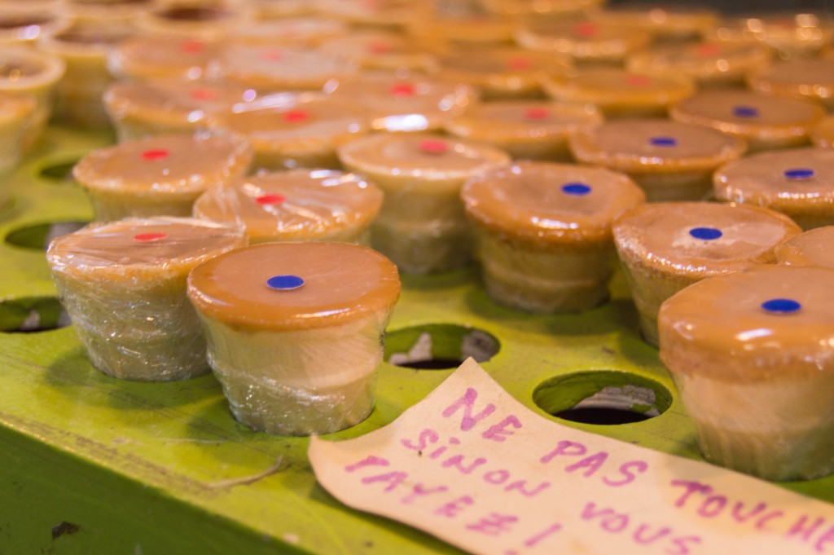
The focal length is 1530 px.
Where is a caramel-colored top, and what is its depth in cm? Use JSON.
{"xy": [293, 285], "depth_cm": 48.9}
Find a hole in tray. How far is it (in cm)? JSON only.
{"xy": [603, 398], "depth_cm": 54.6}
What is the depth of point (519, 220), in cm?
56.0
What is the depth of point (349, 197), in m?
0.583
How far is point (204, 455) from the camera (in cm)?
48.4
